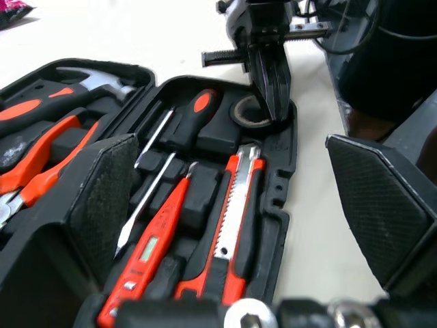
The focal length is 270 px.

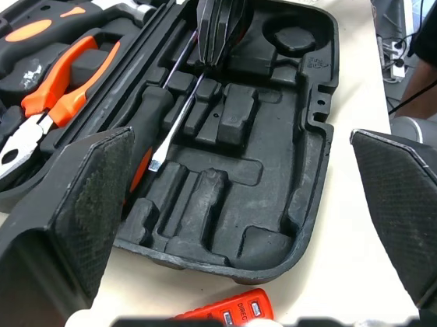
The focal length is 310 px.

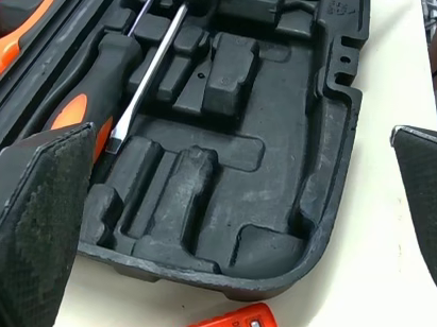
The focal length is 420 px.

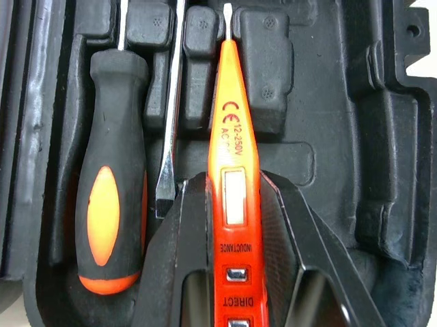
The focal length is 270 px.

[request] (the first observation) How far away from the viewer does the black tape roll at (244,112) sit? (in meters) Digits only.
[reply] 0.248
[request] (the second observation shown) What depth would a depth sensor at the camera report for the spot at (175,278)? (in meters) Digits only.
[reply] 0.173
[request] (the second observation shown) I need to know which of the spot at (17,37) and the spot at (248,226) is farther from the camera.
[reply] spot at (17,37)
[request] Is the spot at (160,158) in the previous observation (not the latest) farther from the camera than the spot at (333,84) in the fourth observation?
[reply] Yes.
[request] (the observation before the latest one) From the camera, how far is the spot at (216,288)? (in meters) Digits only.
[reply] 0.150
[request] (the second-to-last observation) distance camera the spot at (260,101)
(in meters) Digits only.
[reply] 0.218
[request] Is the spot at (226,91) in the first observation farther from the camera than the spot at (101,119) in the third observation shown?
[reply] Yes.
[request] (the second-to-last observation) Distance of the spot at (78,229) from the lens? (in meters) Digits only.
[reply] 0.088
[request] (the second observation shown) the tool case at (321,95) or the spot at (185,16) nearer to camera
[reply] tool case at (321,95)
